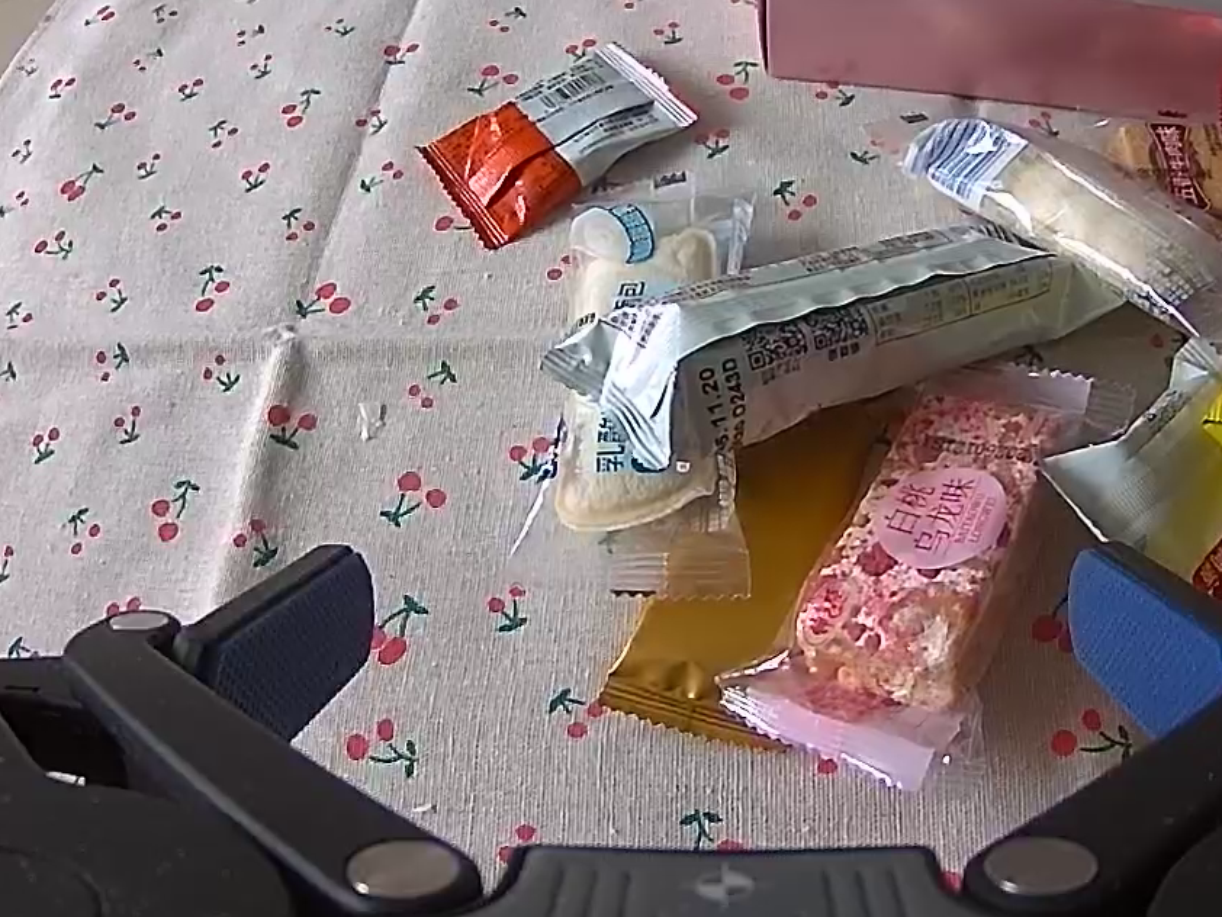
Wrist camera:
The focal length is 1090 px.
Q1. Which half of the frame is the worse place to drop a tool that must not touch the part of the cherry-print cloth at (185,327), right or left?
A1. left

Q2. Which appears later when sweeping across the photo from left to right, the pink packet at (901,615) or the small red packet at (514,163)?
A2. the pink packet

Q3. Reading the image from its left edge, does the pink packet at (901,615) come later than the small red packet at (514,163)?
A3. yes

